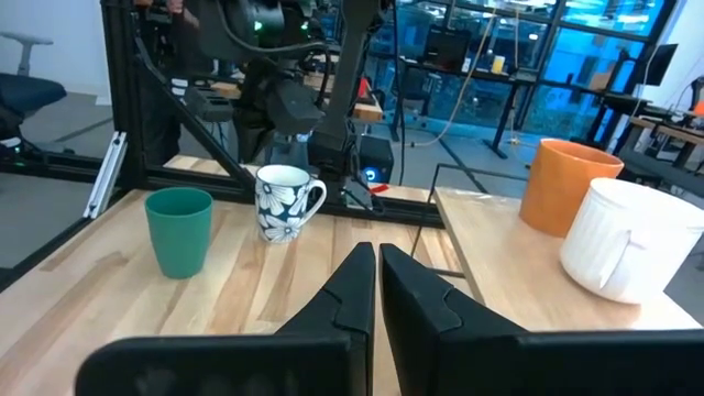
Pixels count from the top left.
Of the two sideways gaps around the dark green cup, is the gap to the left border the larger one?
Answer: no
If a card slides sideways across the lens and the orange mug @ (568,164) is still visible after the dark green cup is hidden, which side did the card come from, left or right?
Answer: left
